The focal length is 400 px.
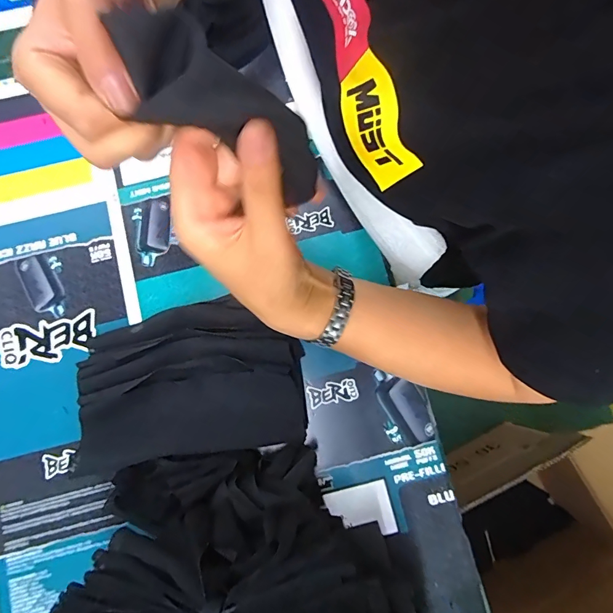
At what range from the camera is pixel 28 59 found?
0.200 meters

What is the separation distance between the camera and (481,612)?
30.9 centimetres

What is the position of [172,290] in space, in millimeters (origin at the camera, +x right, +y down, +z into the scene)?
(-120, -15, 360)

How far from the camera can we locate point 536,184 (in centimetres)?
17.7

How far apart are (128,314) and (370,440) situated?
0.773ft

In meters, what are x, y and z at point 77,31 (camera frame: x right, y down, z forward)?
(-0.106, -0.128, 0.186)

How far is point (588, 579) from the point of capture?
738mm

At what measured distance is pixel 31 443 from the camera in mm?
333

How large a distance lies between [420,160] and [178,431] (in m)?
0.252

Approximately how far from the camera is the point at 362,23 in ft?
0.706

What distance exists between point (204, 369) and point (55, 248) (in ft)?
0.604

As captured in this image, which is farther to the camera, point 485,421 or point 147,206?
point 485,421

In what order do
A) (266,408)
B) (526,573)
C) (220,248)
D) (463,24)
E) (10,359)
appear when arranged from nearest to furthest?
(463,24) < (220,248) < (266,408) < (10,359) < (526,573)

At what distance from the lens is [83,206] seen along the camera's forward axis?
1.221 feet

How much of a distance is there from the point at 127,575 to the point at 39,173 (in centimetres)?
34.8

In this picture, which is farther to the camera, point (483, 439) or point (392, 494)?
point (483, 439)

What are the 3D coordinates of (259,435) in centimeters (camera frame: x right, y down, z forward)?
(-3.6, 9.7, 30.3)

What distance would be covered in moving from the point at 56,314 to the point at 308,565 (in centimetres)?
29.2

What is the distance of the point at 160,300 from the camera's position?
1.173 ft

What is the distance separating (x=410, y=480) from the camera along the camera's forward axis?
32.7cm

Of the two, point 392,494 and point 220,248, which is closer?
point 220,248

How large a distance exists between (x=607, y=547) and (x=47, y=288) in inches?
40.11

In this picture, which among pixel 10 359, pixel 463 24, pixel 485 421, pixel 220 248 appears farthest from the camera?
pixel 485 421
